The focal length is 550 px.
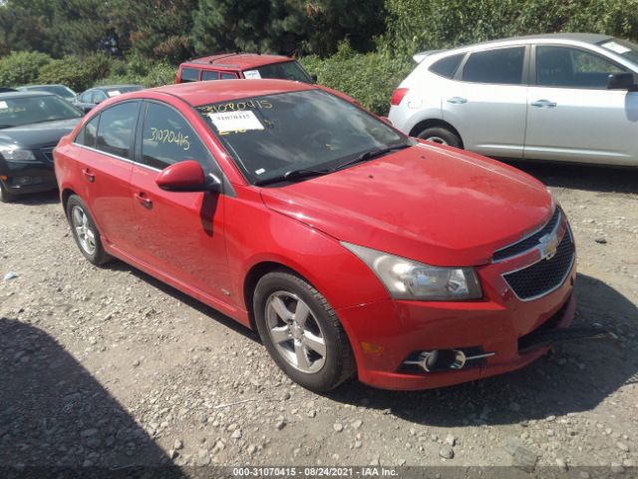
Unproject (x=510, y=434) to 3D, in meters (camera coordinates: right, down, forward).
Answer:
(0.95, 0.97, 2.76)

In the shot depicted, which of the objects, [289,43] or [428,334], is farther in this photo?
[289,43]

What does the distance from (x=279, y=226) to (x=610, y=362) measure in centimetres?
207

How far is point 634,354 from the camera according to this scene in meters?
3.26

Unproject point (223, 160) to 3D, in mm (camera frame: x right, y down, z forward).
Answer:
(-578, -481, 3369)

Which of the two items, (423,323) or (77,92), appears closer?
(423,323)

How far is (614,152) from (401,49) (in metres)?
8.45

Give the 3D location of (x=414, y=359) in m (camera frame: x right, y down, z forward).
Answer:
(0.47, 0.59, 2.72)

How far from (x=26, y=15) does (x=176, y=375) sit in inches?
2001

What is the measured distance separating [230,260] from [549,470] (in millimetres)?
2003

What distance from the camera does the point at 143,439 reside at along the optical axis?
9.82 feet

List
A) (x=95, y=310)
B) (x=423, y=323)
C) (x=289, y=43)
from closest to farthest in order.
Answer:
(x=423, y=323), (x=95, y=310), (x=289, y=43)

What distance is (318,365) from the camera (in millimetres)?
3045

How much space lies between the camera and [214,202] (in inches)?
133

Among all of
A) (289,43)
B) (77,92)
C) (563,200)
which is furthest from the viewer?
(77,92)

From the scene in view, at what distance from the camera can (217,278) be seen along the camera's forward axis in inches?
139

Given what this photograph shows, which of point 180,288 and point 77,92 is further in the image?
point 77,92

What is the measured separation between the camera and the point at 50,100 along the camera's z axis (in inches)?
369

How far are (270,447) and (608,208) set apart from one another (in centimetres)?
437

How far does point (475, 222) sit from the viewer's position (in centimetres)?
287

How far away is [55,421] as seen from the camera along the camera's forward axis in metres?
3.18

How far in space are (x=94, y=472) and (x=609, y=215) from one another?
16.1ft

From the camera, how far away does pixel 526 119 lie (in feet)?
20.1
